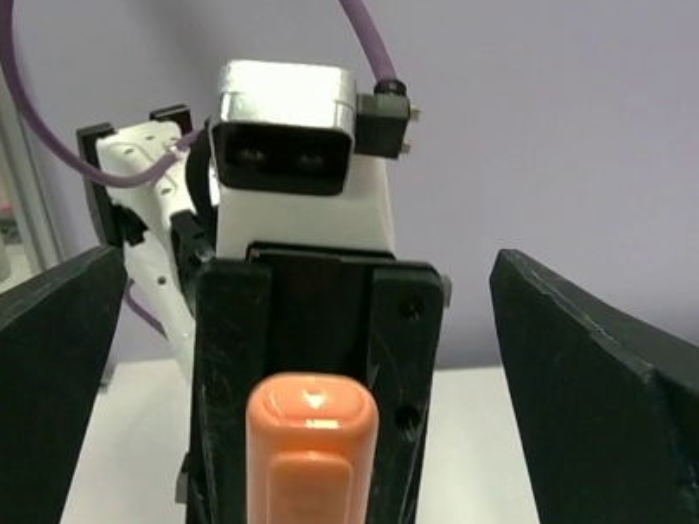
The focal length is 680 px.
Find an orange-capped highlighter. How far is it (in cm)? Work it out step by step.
Position in the image: (308, 422)
Edges: (248, 485), (369, 485)
Span in the image = 369 - 248 = 121 px
True span ~ 2.2 cm
Distance = focal length * true span / span in the image = 680 * 2.2 / 121 = 12.4 cm
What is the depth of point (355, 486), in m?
0.121
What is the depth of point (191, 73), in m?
0.708
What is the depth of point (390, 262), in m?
0.216
